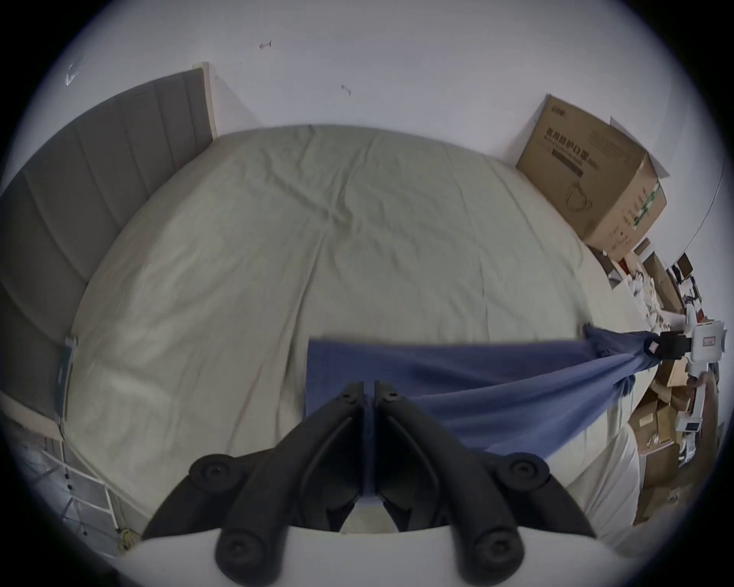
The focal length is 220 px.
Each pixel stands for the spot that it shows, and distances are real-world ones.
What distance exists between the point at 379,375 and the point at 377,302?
91mm

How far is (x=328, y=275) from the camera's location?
0.281m

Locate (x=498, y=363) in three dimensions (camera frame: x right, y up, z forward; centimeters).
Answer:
(16.8, -8.8, 23.7)

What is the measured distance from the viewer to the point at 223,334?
215 mm

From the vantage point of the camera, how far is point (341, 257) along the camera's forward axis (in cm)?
30.1

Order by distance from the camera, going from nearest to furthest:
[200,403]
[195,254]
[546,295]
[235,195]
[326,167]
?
1. [200,403]
2. [195,254]
3. [546,295]
4. [235,195]
5. [326,167]

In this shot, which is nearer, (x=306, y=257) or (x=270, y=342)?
(x=270, y=342)

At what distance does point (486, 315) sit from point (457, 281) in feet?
0.219

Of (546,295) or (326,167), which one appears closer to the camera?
(546,295)

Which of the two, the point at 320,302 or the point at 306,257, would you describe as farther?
the point at 306,257

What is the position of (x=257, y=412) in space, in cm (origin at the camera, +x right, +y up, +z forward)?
(-10.7, -11.6, 17.6)

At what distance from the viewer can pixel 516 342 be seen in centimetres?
26.2

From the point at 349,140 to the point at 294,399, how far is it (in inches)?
28.93

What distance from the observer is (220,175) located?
0.415m

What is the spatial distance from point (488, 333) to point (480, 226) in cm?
25.5

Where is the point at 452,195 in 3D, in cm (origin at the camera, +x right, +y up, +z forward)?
(20.5, 23.9, 46.4)

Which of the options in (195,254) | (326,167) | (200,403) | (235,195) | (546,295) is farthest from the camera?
(326,167)

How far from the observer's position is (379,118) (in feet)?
2.377

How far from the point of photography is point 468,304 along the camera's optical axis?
0.287 metres

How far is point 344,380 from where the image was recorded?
0.206 m

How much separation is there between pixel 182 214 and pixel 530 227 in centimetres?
83.9

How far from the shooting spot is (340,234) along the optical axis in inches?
12.89

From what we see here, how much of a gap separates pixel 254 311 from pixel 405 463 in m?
0.232
